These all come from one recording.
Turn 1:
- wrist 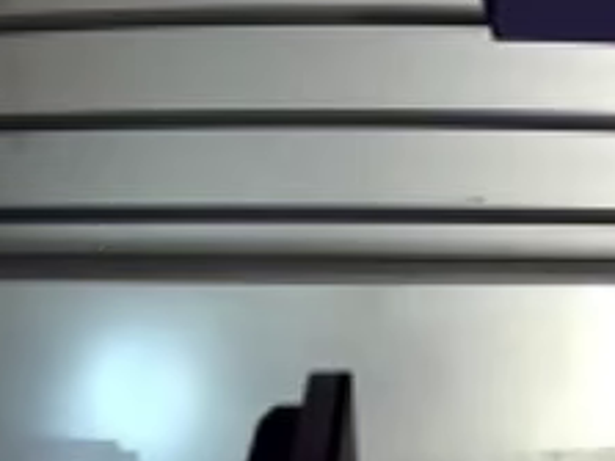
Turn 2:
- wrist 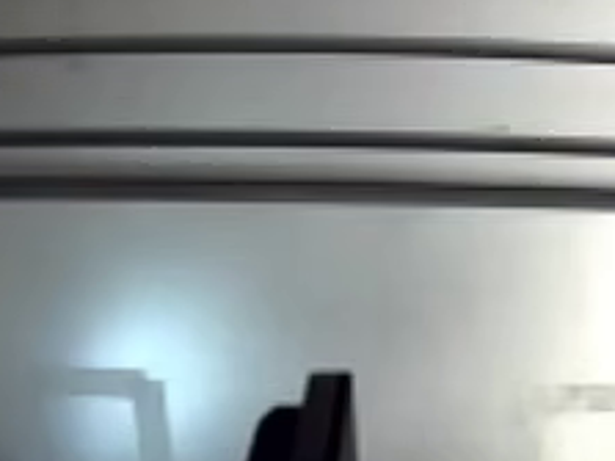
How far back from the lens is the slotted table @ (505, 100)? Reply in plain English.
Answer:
Estimated at 53 centimeters.
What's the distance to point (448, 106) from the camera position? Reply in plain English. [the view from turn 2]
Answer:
Close to 53 centimeters.
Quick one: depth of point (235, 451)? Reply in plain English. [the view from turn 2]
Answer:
I'd estimate 61 centimeters.
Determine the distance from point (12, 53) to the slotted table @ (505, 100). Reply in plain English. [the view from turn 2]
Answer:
Close to 26 centimeters.
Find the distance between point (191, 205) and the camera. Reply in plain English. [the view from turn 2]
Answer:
55 centimeters from the camera.
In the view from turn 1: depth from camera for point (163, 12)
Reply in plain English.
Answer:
47 centimeters, roughly.
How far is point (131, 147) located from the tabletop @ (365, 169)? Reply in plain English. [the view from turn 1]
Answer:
About 11 centimeters apart.
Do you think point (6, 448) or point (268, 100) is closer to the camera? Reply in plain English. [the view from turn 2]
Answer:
Point (268, 100) is the nearer one.
